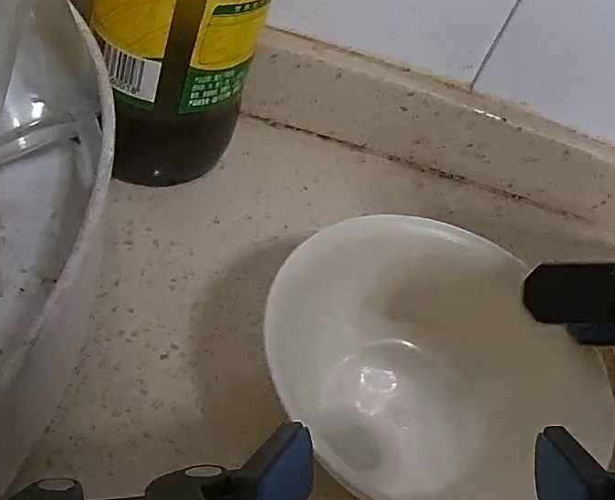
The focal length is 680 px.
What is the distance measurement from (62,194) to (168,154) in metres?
0.05

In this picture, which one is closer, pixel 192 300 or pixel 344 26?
pixel 192 300

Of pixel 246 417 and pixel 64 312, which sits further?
pixel 246 417

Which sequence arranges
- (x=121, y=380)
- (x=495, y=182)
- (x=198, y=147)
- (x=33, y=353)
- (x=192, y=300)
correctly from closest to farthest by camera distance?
(x=33, y=353), (x=121, y=380), (x=192, y=300), (x=198, y=147), (x=495, y=182)

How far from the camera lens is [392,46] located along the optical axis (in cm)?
31.1

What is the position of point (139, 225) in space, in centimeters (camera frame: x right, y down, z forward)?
(-6.5, -1.0, 25.8)

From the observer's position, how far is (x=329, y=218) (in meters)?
0.29

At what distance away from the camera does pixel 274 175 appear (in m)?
0.30

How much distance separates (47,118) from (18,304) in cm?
5.9

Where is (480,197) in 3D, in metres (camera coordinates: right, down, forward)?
(0.087, -0.027, 0.337)

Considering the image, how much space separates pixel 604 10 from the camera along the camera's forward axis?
0.28m

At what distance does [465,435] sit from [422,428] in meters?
0.01

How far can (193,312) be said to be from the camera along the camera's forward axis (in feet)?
0.78

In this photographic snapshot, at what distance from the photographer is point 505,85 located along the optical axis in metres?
0.32

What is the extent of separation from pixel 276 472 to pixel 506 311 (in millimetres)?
139

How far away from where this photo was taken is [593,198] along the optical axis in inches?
13.49

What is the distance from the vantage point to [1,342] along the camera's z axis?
191mm

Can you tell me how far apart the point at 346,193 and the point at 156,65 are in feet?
0.37

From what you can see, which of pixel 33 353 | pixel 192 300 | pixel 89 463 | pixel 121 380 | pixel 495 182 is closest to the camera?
pixel 33 353

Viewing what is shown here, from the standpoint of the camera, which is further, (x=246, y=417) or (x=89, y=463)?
(x=246, y=417)

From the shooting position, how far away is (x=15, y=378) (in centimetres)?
14.1

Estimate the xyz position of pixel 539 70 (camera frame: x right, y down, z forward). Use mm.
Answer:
(111, -89, 311)

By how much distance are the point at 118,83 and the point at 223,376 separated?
110 millimetres
